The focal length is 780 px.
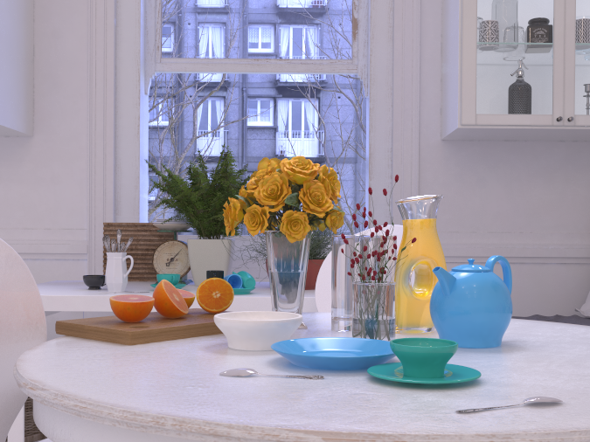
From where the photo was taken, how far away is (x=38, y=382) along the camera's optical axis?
0.97 metres

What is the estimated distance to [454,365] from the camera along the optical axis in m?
1.04

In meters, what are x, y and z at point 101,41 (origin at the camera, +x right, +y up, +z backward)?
(-0.85, 0.79, -3.44)

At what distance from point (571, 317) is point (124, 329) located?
2287 mm

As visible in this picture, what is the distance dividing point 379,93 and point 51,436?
2710mm

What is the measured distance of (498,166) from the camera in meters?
3.41

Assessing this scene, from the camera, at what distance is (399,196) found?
3417mm

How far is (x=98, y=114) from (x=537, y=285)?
2.08 metres

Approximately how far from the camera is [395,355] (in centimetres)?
109

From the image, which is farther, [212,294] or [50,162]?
[50,162]

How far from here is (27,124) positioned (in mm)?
3381

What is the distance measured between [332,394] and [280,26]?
2.90m

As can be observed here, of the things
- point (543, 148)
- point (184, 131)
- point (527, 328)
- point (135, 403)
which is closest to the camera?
point (135, 403)

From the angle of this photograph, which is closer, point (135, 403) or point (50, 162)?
point (135, 403)

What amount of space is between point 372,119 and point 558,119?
821 mm

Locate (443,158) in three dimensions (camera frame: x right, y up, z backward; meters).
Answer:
(0.66, 0.28, -3.42)

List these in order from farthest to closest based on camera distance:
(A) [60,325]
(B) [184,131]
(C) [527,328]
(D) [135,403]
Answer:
(B) [184,131] → (C) [527,328] → (A) [60,325] → (D) [135,403]

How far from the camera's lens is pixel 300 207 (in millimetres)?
1438

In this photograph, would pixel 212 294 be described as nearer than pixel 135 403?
No

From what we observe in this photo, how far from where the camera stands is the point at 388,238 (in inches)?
59.8

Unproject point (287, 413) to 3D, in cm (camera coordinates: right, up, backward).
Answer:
(-1, -20, -80)

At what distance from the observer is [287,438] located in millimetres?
739

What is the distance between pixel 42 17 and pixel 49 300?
158cm
